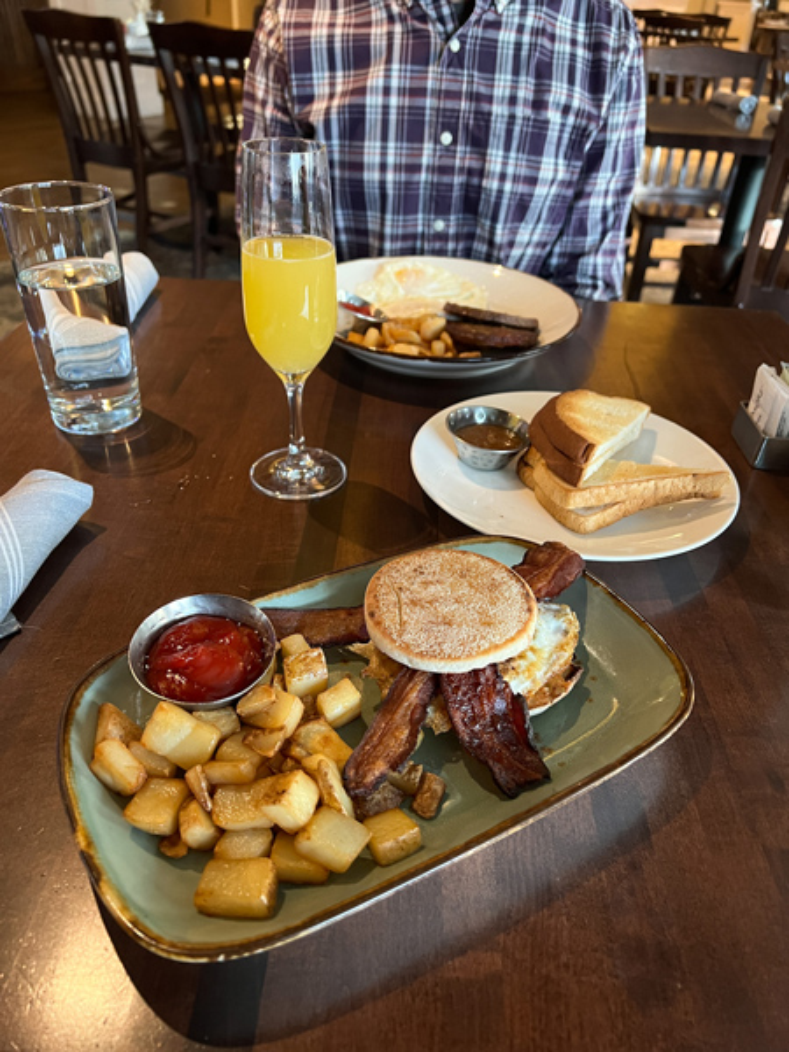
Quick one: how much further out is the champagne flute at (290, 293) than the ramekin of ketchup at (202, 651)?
about 110 mm
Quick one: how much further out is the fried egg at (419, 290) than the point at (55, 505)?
about 264 mm
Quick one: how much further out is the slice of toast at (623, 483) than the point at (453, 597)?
about 107 mm
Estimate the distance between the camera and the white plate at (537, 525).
about 544 mm
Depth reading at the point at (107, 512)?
about 547 mm
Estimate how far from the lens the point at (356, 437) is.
about 623 mm
